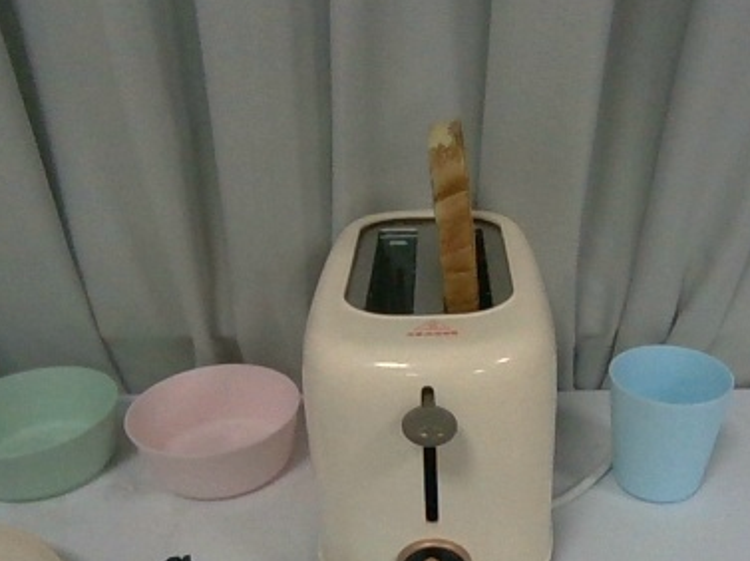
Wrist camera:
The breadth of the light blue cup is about 6 cm.
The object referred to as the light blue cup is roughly 10 cm long.
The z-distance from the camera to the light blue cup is 48 cm.
